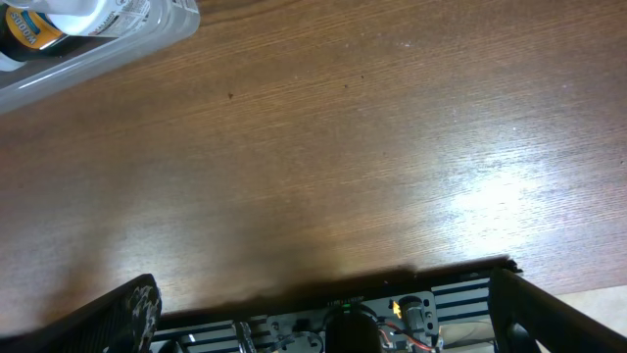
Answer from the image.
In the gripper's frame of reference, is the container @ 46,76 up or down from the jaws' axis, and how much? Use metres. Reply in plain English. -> In the gripper frame, the vertical correction needed to align with the container @ 46,76 is 0.038 m up.
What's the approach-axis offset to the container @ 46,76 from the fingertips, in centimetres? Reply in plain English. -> Only counting the approach direction, the container @ 46,76 is forward of the fingertip plane by 19.5 cm.
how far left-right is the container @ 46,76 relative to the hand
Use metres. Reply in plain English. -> Seen from the wrist camera, the container @ 46,76 is offset from the fingertips by 0.218 m to the left.
